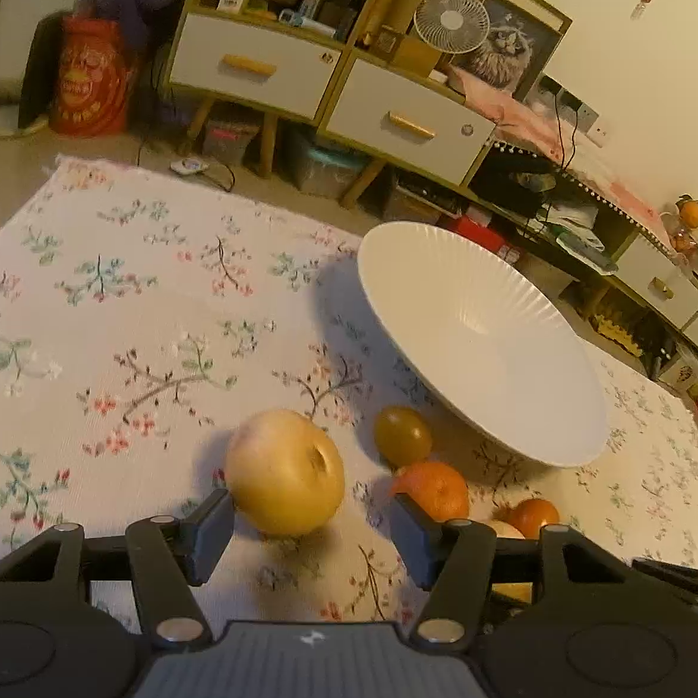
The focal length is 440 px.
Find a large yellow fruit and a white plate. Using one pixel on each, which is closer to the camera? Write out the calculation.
Large yellow fruit: at (283, 466), depth ≈ 15.0 cm
White plate: at (485, 340), depth ≈ 31.7 cm
Compare the depths: 15.0 < 31.7
Closer to the camera: large yellow fruit
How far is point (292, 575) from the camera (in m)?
0.17
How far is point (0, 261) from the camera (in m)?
0.20
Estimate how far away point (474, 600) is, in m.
0.07
